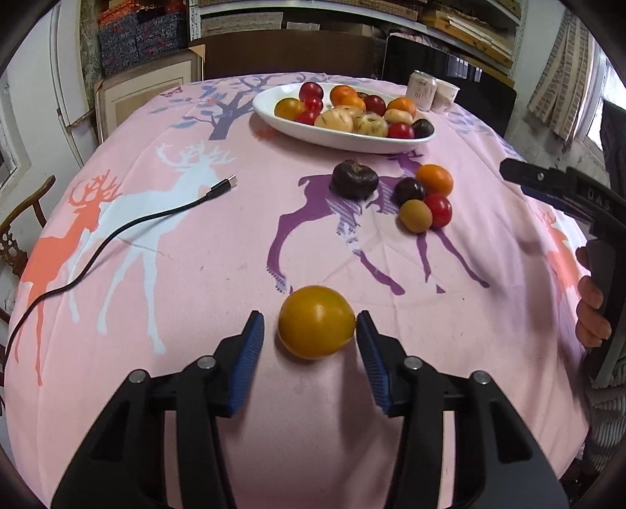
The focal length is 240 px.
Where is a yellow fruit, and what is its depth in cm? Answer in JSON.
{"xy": [316, 321], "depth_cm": 10.3}
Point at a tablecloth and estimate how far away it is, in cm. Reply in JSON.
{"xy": [196, 274], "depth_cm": 14.6}
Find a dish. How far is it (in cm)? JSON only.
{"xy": [297, 132], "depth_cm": 22.4}
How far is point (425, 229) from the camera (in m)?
0.179
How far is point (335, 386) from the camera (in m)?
0.115
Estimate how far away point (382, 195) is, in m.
0.212
